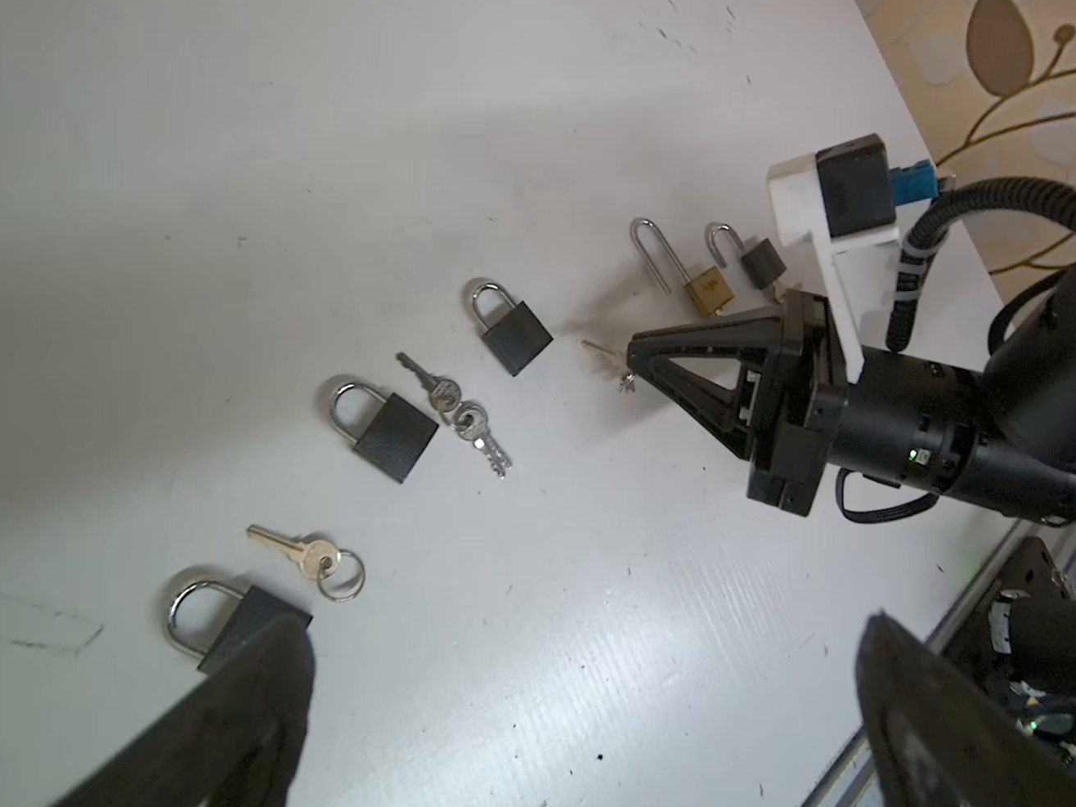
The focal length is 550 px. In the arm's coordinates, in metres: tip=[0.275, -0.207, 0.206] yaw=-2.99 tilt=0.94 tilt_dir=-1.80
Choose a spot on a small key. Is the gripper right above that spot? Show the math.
Small key: pixel (314, 556)
Spot straight below the gripper: (390, 605)
Offset right in the image ≈ -0.035 m
Offset up in the image ≈ 0.020 m
Image right, in the arm's axes = (cos(yaw), sin(yaw)) = (cos(-2.99), sin(-2.99)) = (-0.989, -0.151)
Image up, in the arm's axes = (-sin(yaw), cos(yaw)) = (0.151, -0.989)
Move = offset right * image right + offset up * image up = -0.035 * (-0.989, -0.151) + 0.020 * (0.151, -0.989) = (0.038, -0.014) m
Goal = tip + move = (0.275, -0.207) + (0.038, -0.014) = (0.313, -0.221) m
Distance to move = sqrt(0.038^2 + (-0.014)^2) = 0.040 m
Lined up (within 0.02 m)? 0.040 >= 0.02, so no
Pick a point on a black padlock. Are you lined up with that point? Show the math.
Black padlock: pixel (516, 338)
Spot straight below the gripper: (390, 605)
Offset right in the image ≈ 0.050 m
Offset up in the image ≈ 0.127 m
Image right, in the arm's axes = (cos(yaw), sin(yaw)) = (cos(-2.99), sin(-2.99)) = (-0.989, -0.151)
Image up, in the arm's axes = (-sin(yaw), cos(yaw)) = (0.151, -0.989)
Move = offset right * image right + offset up * image up = 0.050 * (-0.989, -0.151) + 0.127 * (0.151, -0.989) = (-0.030, -0.133) m
Goal = tip + move = (0.275, -0.207) + (-0.030, -0.133) = (0.245, -0.340) m
Distance to move = sqrt((-0.030)^2 + (-0.133)^2) = 0.136 m
Lined up (within 0.02 m)? 0.136 >= 0.02, so no
